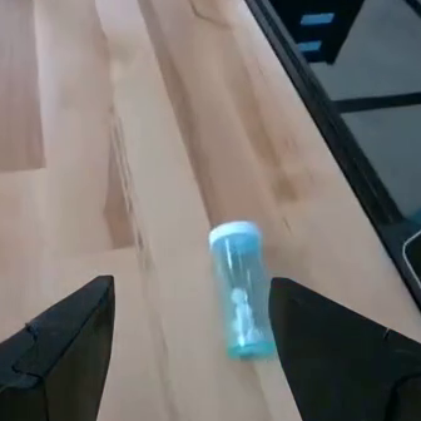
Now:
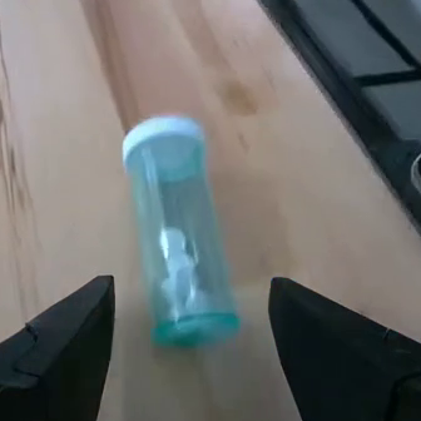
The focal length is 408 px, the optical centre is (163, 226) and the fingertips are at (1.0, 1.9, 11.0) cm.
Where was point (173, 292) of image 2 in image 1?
[239, 327]
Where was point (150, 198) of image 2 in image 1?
[227, 271]
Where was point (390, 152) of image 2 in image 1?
[391, 231]
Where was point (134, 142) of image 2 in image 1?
[217, 236]
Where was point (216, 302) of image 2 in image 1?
[263, 334]
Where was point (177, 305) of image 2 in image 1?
[242, 335]
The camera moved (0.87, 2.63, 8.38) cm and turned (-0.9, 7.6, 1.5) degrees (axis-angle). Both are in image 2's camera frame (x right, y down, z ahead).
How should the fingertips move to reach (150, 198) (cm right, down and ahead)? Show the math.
Same point in image 1: (227, 271)
Lens distortion: small
Without the rotation = (227, 271) rotated by (0.9, -7.6, -1.5) degrees = (173, 263)
Shift in y = 263 - 198 = 65 px
Pixels from centre = 263 - 226 = 37 px
Depth = (focal length * move down - pixels from centre * move ahead) / shift = (408 * 2.63 - 37 * 8.38) / 65 = (1073.04 - 310.06) / 65 = 762.98 / 65 = 11.7 cm
Right of the camera = (x - centre x) * depth / focal length = (150 - 163) * 11.7 / 408 = -0.4 cm
Down from the camera = (y - centre y) * depth / focal length = (198 - 226) * 11.7 / 408 = -0.8 cm
Offset = (right, down, depth) - fingertips = (-0.4, -0.8, 11.7) - (1.0, 1.9, 11.0) = (-1.4, -2.7, 0.7) cm
Between the fingers? no
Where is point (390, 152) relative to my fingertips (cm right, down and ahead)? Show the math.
Same point in image 1: (391, 231)
Lens distortion: small
Without the rotation = (391, 231) rotated by (0.9, -7.6, -1.5) degrees = (324, 220)
Shift in y = 220 - 152 = 68 px
Pixels from centre = 220 - 226 = -6 px
Depth = (focal length * move down - pixels from centre * move ahead) / shift = (408 * 2.63 - (-6) * 8.38) / 68 = (1073.04 - (-50.28)) / 68 = 1123.32 / 68 = 16.5 cm
Right of the camera = (x - centre x) * depth / focal length = (390 - 163) * 16.5 / 408 = 9.2 cm
Down from the camera = (y - centre y) * depth / focal length = (152 - 226) * 16.5 / 408 = -3.0 cm
Offset = (right, down, depth) - fingertips = (9.2, -3.0, 16.5) - (1.0, 1.9, 11.0) = (8.2, -4.9, 5.5) cm
Between the fingers? no
